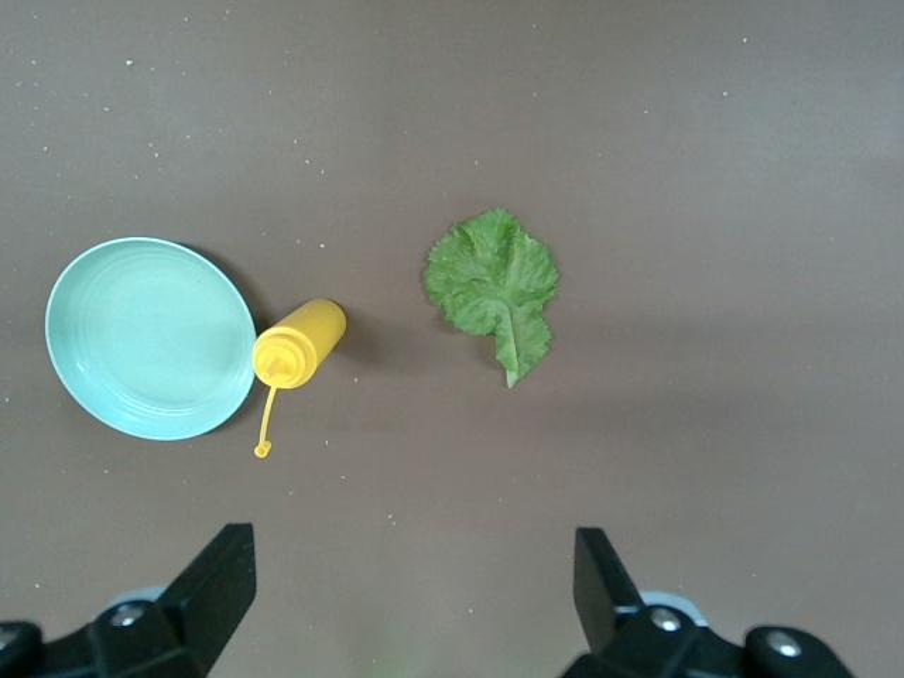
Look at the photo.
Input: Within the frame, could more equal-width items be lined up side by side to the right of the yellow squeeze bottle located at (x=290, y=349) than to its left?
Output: yes
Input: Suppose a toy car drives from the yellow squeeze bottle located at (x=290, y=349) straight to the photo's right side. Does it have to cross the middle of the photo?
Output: yes
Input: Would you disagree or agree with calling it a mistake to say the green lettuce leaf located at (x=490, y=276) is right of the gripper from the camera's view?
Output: disagree
